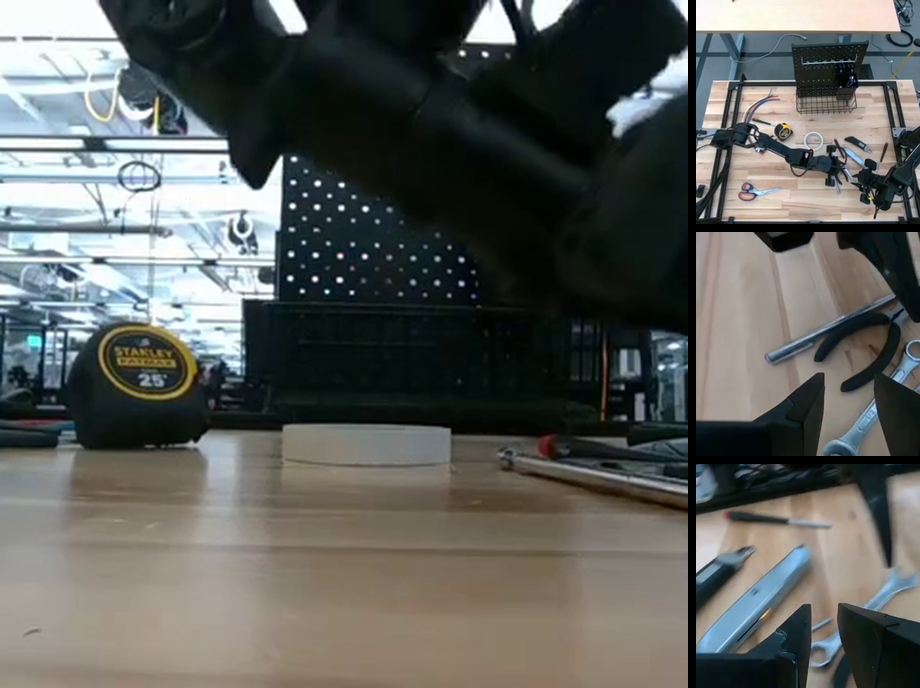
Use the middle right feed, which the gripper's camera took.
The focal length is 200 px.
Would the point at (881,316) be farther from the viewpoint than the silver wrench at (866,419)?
Yes.

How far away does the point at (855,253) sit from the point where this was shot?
23.1 cm.

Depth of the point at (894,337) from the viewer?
17.1 cm.

